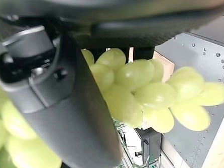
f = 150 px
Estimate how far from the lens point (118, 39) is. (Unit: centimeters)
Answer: 9.8 cm, roughly.
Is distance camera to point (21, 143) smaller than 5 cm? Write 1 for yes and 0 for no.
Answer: 0
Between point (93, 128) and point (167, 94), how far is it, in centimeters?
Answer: I get 5.3 cm.
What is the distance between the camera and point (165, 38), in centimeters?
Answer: Maybe 9.9 cm.
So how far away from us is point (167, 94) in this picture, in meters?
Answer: That's 0.091 m.
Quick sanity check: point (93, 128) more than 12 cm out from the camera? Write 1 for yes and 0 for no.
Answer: 0
